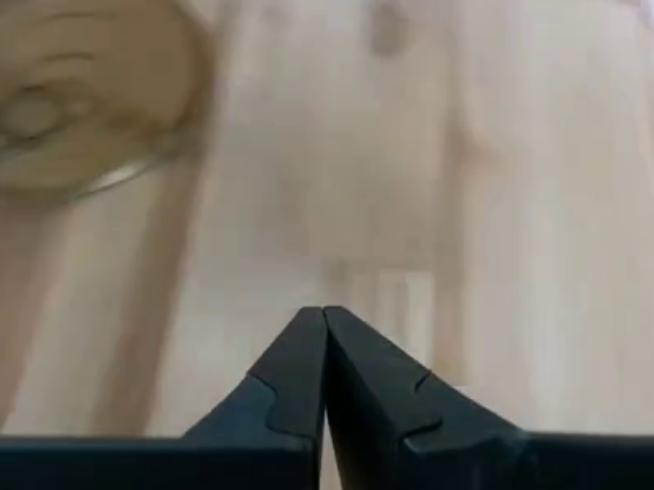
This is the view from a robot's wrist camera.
point (653, 26) camera depth: 24 cm.
less depth (point (43, 404) vs point (537, 127)): Point (43, 404).
point (135, 278) depth from viewpoint: 18 cm.
distance point (537, 127) to point (135, 278): 17 cm.
